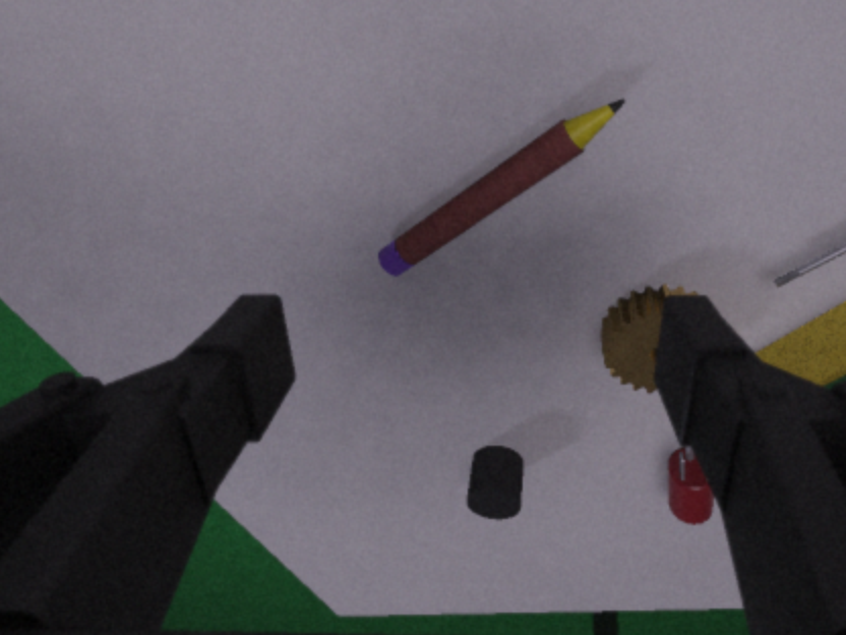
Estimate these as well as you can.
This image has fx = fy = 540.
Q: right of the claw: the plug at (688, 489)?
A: Yes
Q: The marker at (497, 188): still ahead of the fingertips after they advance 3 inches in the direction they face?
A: Yes
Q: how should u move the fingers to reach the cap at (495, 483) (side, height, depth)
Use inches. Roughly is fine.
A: Right by 0 inches, down by 7 inches and forward by 5 inches
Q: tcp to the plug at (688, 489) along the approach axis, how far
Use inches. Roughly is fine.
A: 5 inches
